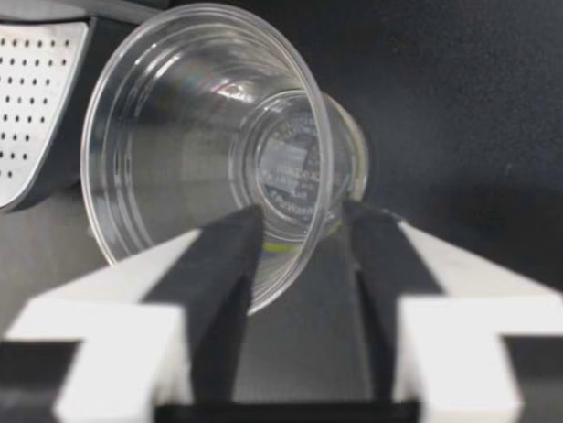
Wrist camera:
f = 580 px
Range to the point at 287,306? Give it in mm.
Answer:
235 millimetres, roughly.
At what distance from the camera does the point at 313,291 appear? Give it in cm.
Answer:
Depth: 22.9 centimetres.
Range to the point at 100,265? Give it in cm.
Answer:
About 29.1 centimetres from the camera.
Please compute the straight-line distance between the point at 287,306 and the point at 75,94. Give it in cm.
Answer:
It comes to 13.2 centimetres.
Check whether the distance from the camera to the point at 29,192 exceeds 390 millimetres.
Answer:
No.
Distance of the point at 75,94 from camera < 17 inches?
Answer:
Yes.
